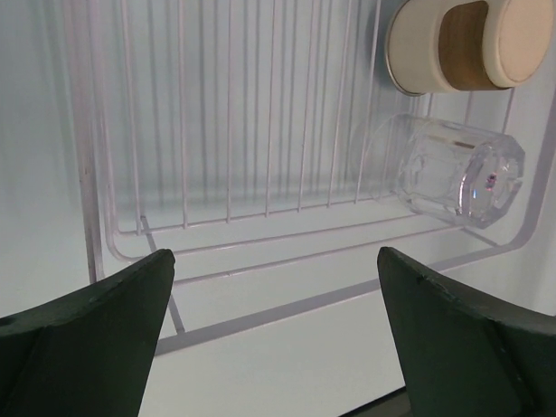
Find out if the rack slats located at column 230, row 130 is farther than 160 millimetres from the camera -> yes
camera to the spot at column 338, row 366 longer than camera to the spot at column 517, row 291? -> no
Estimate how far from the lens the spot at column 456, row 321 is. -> The depth is 82 millimetres.
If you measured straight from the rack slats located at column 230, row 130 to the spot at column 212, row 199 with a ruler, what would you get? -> I'd say 55 millimetres.
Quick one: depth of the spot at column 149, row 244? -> Its depth is about 240 millimetres.
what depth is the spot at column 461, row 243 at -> 434 millimetres.
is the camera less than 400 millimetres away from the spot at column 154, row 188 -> yes
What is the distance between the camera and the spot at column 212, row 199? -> The depth is 259 millimetres.
